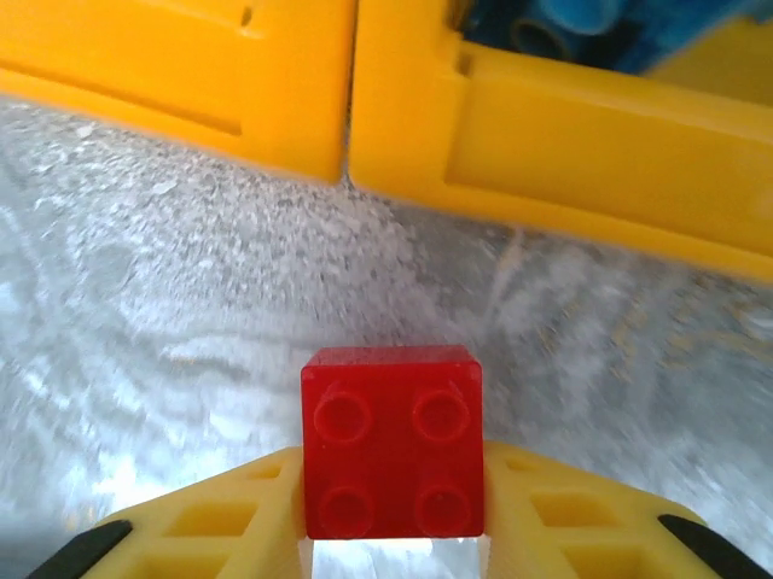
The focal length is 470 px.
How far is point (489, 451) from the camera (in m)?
0.09
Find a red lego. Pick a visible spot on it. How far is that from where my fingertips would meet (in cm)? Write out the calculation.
Where the fingertips would meet: at (393, 468), depth ≈ 9.3 cm
Red lego: at (393, 415), depth ≈ 8.0 cm
Ahead = object depth - fingertip depth = 8.0 - 9.3 = -1.3 cm
Right of the fingertips ≈ 0.0 cm
Down from the fingertips ≈ -1.4 cm
Straight-line distance = √(ahead² + right² + down²) = √((-1.3)² + 0.0² + (-1.4)²) = 1.9 cm
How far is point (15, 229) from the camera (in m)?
0.11
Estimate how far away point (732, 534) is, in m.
0.11
